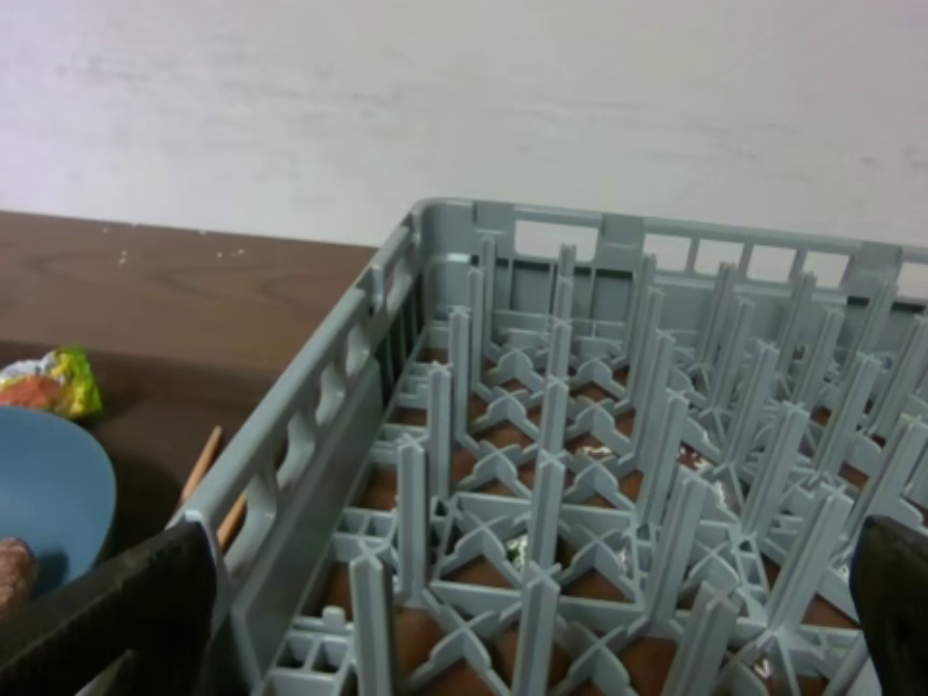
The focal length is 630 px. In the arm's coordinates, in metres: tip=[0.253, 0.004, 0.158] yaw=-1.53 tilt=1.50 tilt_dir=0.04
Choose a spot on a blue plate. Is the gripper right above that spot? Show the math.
Blue plate: pixel (18, 472)
Spot straight below the gripper: below the image
Error right in the image ≈ -0.233 m
Error up in the image ≈ 0.154 m
Image right, in the arm's axes = (cos(yaw), sin(yaw)) = (cos(-1.53), sin(-1.53)) = (0.041, -0.999)
Image up, in the arm's axes = (-sin(yaw), cos(yaw)) = (0.999, 0.041)
Move = error right × image right + error up × image up = -0.233 × (0.041, -0.999) + 0.154 × (0.999, 0.041) = (0.144, 0.239) m
New position = tip + move = (0.253, 0.004) + (0.144, 0.239) = (0.397, 0.243) m
Distance to move = √(0.144² + 0.239²) = 0.279 m
Lined up (within 0.02 m)? 0.279 ≥ 0.02, so no
